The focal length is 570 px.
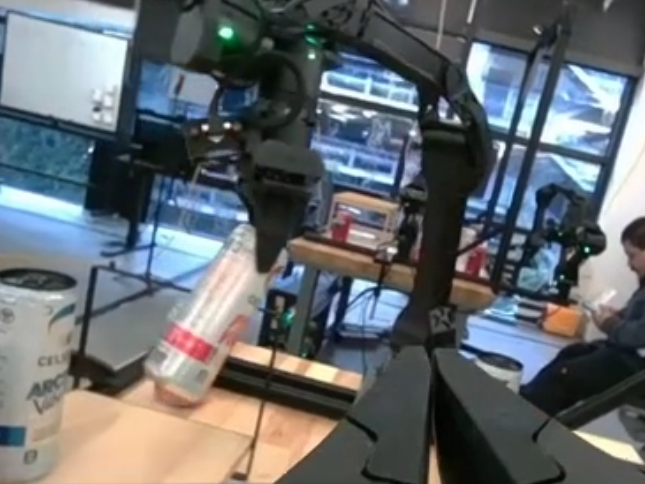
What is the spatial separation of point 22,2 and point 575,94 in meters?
4.416

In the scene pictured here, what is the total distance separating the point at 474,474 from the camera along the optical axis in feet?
0.238

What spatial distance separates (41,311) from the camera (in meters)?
0.425

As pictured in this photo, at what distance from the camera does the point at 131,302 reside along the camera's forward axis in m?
3.750

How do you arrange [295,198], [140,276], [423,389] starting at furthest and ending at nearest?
[140,276] → [295,198] → [423,389]

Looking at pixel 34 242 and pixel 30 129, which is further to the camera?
pixel 30 129

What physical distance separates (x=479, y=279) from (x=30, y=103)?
4297mm

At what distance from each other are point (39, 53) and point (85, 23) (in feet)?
1.517

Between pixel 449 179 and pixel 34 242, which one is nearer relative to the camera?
pixel 449 179

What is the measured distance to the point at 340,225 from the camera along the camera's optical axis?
95.23 inches

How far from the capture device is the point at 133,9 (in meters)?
4.727

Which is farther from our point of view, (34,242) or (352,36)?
(34,242)

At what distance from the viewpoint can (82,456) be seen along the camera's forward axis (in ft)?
1.638

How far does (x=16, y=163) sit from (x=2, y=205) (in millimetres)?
407

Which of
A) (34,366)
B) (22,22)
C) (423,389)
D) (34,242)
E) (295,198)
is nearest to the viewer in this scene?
(423,389)

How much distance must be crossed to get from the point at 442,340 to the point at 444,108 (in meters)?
0.280

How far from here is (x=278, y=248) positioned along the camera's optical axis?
1.705ft

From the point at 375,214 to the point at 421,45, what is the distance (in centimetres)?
190.9

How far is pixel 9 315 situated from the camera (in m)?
0.421

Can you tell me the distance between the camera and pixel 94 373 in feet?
2.282

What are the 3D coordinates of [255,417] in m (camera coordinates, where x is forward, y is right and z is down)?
(0.725, -0.083, 0.224)

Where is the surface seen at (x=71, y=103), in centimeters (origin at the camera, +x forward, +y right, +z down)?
(490.9, -201.8, -111.8)

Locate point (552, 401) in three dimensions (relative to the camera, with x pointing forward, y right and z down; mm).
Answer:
(2229, 942, 654)
